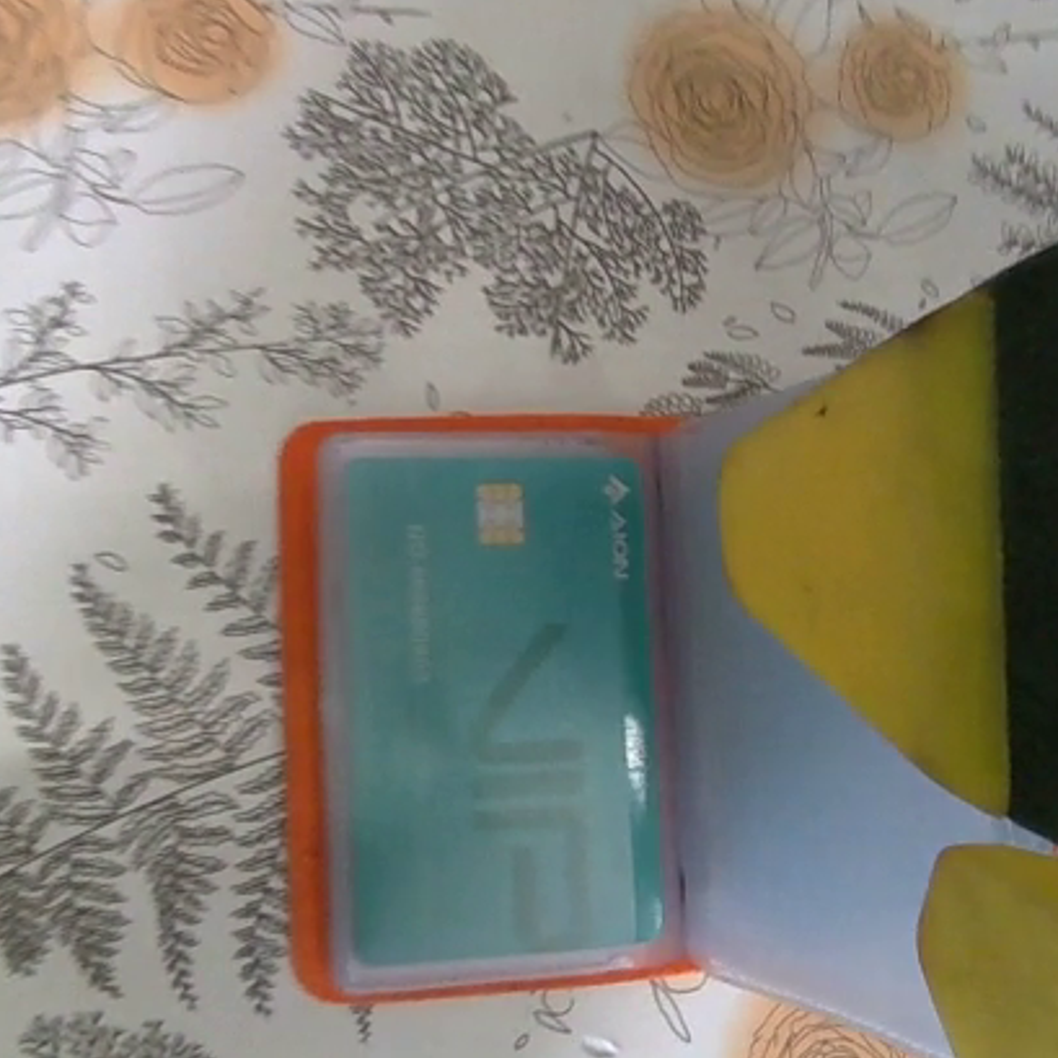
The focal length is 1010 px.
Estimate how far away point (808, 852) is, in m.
0.152
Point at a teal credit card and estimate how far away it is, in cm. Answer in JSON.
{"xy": [495, 704], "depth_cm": 17.4}
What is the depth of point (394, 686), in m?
0.172
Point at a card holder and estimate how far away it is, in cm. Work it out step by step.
Position in the image: (309, 694)
Endpoints: (651, 419), (669, 972)
Size in the image = √((669 − 651)² + (972 − 419)²) = 553 px
Actual size ≈ 10.0 cm
Distance from the camera = focal length × actual size / size in the image = 1010 × 10.0 / 553 = 18.3 cm
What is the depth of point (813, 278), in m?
0.206
